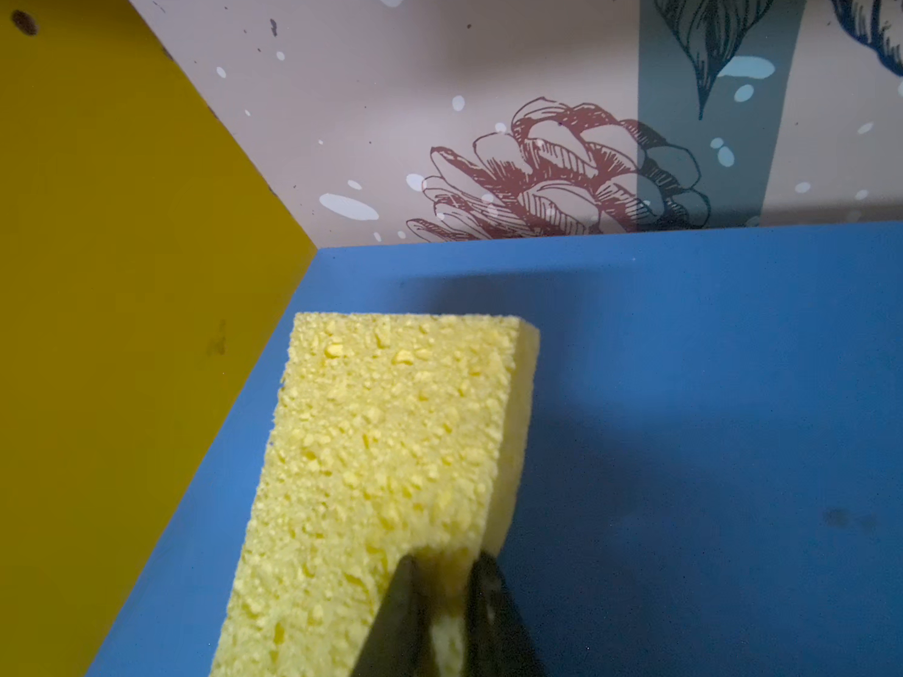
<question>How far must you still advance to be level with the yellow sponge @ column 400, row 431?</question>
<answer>1.5 cm.</answer>
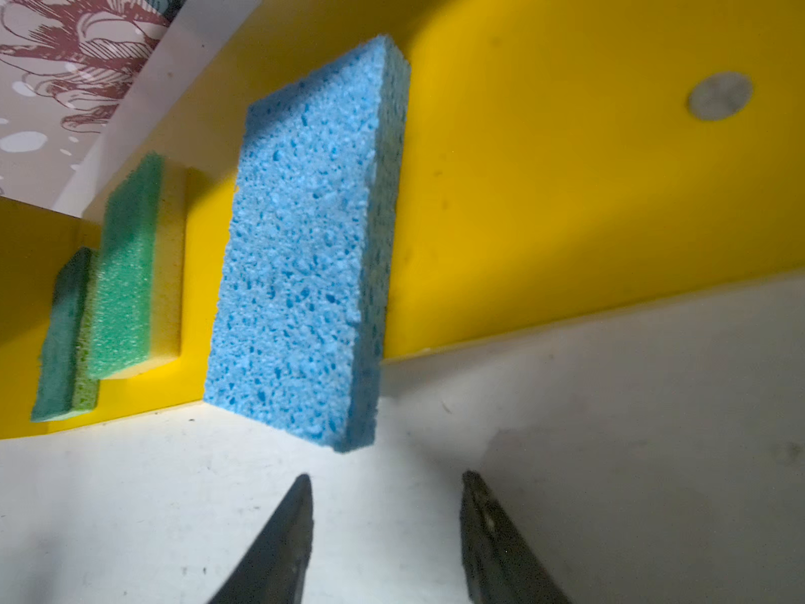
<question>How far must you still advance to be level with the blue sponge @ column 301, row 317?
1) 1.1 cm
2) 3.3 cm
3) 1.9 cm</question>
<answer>2</answer>
